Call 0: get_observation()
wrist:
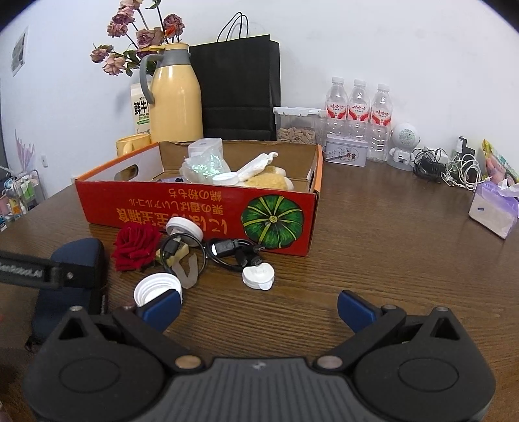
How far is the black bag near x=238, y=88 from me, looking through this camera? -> ~55.7 centimetres
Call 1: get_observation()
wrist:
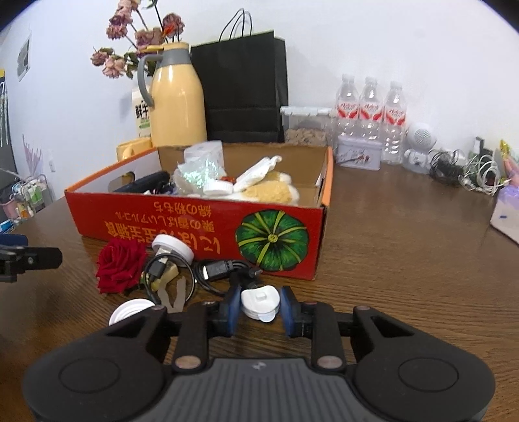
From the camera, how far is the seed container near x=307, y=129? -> ~51.3 centimetres
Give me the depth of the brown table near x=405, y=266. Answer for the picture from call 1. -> ~21.6 centimetres
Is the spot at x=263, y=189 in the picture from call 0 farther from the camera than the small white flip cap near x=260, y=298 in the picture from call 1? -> yes
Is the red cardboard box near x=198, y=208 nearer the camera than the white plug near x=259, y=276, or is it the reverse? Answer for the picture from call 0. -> the white plug
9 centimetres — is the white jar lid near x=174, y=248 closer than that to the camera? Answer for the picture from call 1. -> no
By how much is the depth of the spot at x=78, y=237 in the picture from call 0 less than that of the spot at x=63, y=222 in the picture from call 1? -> 5.3 centimetres
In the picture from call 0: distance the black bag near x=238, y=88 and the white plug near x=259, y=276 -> ~55.1 centimetres
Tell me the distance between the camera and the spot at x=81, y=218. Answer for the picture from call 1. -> ~26.0 centimetres
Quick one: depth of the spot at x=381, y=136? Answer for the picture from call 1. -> ~52.6 centimetres
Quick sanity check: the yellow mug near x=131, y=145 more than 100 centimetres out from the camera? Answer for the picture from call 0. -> no
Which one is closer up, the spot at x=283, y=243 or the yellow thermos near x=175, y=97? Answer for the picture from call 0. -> the spot at x=283, y=243
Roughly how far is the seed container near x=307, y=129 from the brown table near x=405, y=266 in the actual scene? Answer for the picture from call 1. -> ~40.8 centimetres
